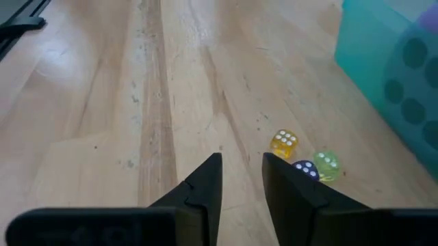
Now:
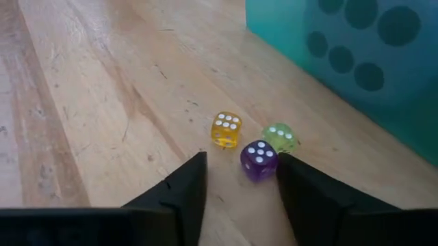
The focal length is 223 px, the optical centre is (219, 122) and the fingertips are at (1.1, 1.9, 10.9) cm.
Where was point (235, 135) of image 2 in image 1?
[288, 150]
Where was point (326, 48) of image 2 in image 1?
[402, 97]
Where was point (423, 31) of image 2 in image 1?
out of view
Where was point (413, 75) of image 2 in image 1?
out of view
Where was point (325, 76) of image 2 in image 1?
[395, 122]
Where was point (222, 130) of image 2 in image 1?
[280, 143]
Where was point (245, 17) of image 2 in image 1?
[335, 49]
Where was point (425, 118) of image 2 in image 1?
out of view
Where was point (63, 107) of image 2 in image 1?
[173, 95]
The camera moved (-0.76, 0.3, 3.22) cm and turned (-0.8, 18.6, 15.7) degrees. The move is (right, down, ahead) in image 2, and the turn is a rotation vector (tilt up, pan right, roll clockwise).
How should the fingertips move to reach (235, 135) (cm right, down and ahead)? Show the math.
Match in image 1: (288, 150)
Lens distortion: small
Corrected for the turn = (288, 150) rotated by (0.8, -18.6, -15.7) degrees = (219, 136)
Shift in x = 219 - 235 = -16 px
Pixels from centre = 219 - 219 = 0 px
Depth = (focal length * move right - pixels from centre * move ahead) / shift = (223 * (-0.76) - 0 * 3.22) / (-16) = (-169.48 - 0) / (-16) = -169.48 / (-16) = 10.6 cm
Right of the camera = (x - centre x) * depth / focal length = (235 - 219) * 10.6 / 223 = 0.8 cm
Down from the camera = (y - centre y) * depth / focal length = (135 - 122) * 10.6 / 223 = 0.6 cm
Offset = (right, down, depth) - fingertips = (0.8, 0.6, 10.6) - (1.1, 1.9, 10.9) = (-0.3, -1.3, -0.3) cm
Between the fingers? maybe
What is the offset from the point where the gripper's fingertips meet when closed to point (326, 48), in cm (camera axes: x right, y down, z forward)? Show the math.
Match in image 1: (402, 97)
Lens distortion: small
Corrected for the turn = (402, 97) rotated by (0.8, -18.6, -15.7) degrees = (294, 67)
Shift in x = 294 - 326 = -32 px
Pixels from centre = 294 - 219 = 75 px
Depth = (focal length * move right - pixels from centre * move ahead) / shift = (223 * (-0.76) - 75 * 3.22) / (-32) = (-169.48 - 241.5) / (-32) = -410.98 / (-32) = 12.8 cm
Right of the camera ~ 6.2 cm
Down from the camera ~ -4.4 cm
Offset = (right, down, depth) - fingertips = (6.2, -4.4, 12.8) - (1.1, 1.9, 10.9) = (5.1, -6.3, 1.9) cm
Between the fingers? no
